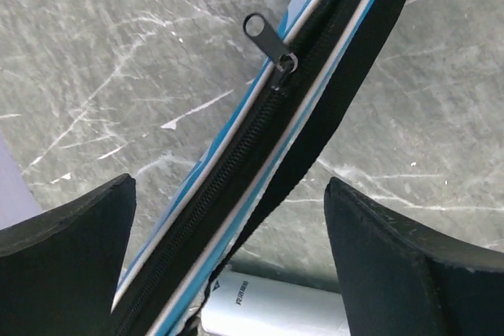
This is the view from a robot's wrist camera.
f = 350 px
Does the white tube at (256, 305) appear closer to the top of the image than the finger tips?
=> No
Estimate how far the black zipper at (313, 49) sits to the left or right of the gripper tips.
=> Right: 0.031 m
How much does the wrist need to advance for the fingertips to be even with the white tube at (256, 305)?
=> 0.015 m
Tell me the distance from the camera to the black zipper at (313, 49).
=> 0.127 m
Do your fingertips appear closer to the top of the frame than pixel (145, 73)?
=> No
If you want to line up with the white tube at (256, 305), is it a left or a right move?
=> Right
